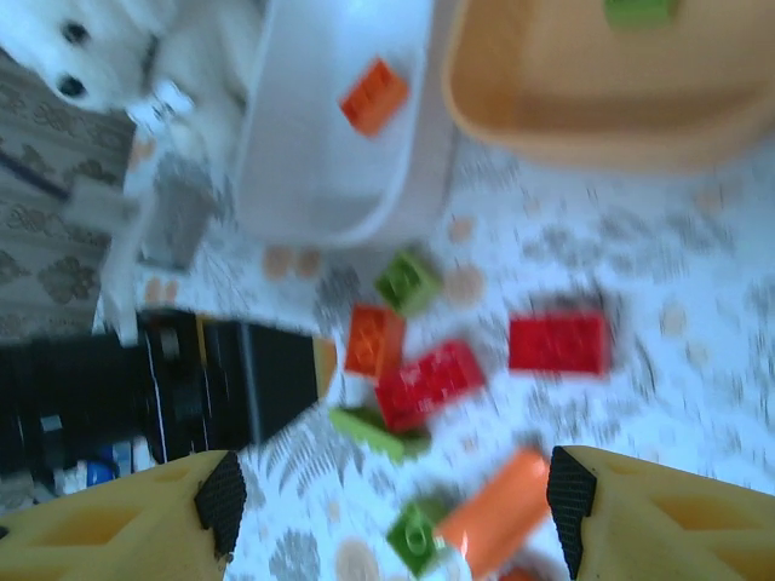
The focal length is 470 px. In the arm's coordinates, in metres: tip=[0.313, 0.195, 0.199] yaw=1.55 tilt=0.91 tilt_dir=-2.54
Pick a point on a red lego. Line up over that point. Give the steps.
Red lego: pixel (413, 392)
Going straight down, the gripper lands at: (616, 431)
Gap right in the picture ~ -0.108 m
Gap up in the picture ~ 0.024 m
Picture right, in the arm's axes = (cos(yaw), sin(yaw)) = (cos(1.55), sin(1.55)) = (0.021, 1.000)
Picture up, in the arm's axes = (-sin(yaw), cos(yaw)) = (-1.000, 0.021)
Move = gap right * picture right + gap up * picture up = -0.108 * (0.021, 1.000) + 0.024 * (-1.000, 0.021) = (-0.026, -0.107) m
New position = tip + move = (0.313, 0.195) + (-0.026, -0.107) = (0.287, 0.088) m
Length of the move = sqrt((-0.026)**2 + (-0.107)**2) = 0.110 m
Lined up before the move (within 0.02 m)? 0.110 >= 0.02, so no
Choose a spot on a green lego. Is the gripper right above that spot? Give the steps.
Green lego: pixel (407, 285)
Going straight down, the gripper lands at: (616, 431)
Gap right in the picture ~ -0.109 m
Gap up in the picture ~ 0.091 m
Picture right, in the arm's axes = (cos(yaw), sin(yaw)) = (cos(1.55), sin(1.55)) = (0.021, 1.000)
Picture up, in the arm's axes = (-sin(yaw), cos(yaw)) = (-1.000, 0.021)
Move = gap right * picture right + gap up * picture up = -0.109 * (0.021, 1.000) + 0.091 * (-1.000, 0.021) = (-0.093, -0.107) m
New position = tip + move = (0.313, 0.195) + (-0.093, -0.107) = (0.220, 0.088) m
Length of the move = sqrt((-0.093)**2 + (-0.107)**2) = 0.142 m
Lined up (within 0.02 m)? 0.142 >= 0.02, so no
